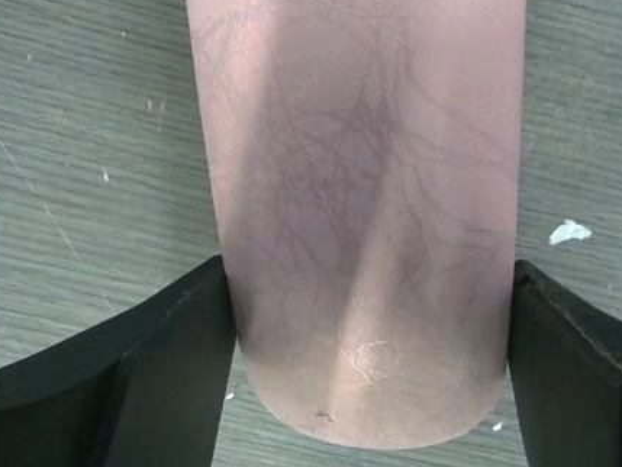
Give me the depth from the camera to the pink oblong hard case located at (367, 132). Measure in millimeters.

105 mm

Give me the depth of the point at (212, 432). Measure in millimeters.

125 mm

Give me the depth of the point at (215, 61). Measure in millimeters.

108 mm

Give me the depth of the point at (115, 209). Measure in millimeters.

164 mm

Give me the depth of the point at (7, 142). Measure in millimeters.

160 mm

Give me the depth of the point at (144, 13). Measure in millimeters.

143 mm

